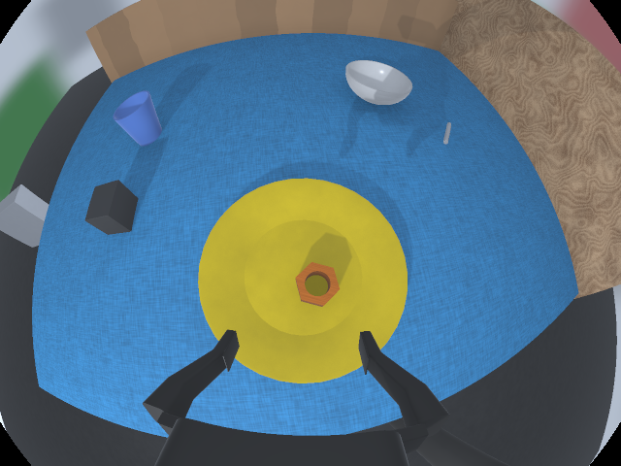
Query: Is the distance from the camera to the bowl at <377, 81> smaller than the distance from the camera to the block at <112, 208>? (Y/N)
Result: N
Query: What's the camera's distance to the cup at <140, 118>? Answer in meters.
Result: 0.250 metres
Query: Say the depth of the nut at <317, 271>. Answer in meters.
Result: 0.219 metres
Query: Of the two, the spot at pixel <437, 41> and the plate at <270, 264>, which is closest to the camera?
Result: The plate at <270, 264>
